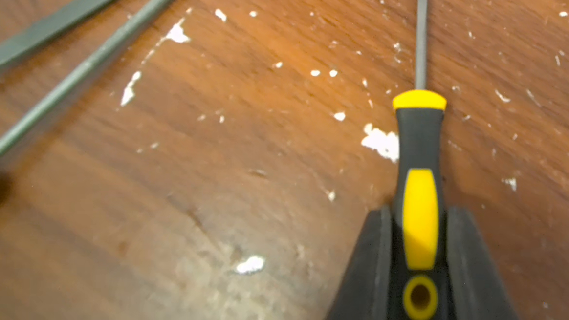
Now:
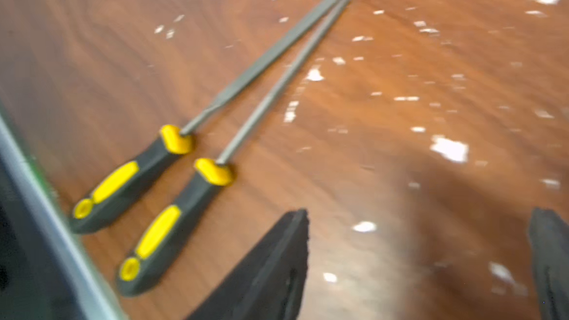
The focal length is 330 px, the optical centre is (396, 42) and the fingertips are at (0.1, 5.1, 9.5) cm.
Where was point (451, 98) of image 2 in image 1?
[387, 75]
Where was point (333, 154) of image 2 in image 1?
[202, 154]
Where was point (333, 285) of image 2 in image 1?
out of view
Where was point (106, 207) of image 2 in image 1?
out of view
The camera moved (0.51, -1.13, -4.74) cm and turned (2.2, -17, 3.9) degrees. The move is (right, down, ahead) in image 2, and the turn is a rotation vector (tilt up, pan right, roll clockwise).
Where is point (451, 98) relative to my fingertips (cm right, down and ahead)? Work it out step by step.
In image 1: (387, 75)
Lens distortion: small
With the camera's turn undone = (387, 75) rotated by (-2.2, 17, -3.9) degrees = (490, 87)
Parallax in x = 490 - 451 = 39 px
Pixels from centre = 490 - 396 = 94 px
Depth = (focal length * move right - pixels from centre * move ahead) / parallax = (330 * 0.51 - 94 * (-4.74)) / 39 = (168.3 - (-445.56)) / 39 = 613.86 / 39 = 15.7 cm
Right of the camera ~ 2.6 cm
Down from the camera ~ 2.5 cm
From the fingertips = (right, down, depth) - fingertips = (2.6, 2.5, 15.7) - (0.1, 5.1, 9.5) = (2.5, -2.6, 6.2) cm
Between the fingers? no
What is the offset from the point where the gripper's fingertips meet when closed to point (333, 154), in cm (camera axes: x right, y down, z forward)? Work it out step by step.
In image 1: (202, 154)
Lens distortion: small, but non-square pixels can throw off triangulation
Depth ~ 16.2 cm
Right of the camera ~ -3.1 cm
Down from the camera ~ 5.1 cm
From the fingertips = (right, down, depth) - fingertips = (-3.1, 5.1, 16.2) - (0.1, 5.1, 9.5) = (-3.2, 0.0, 6.7) cm
Between the fingers? no
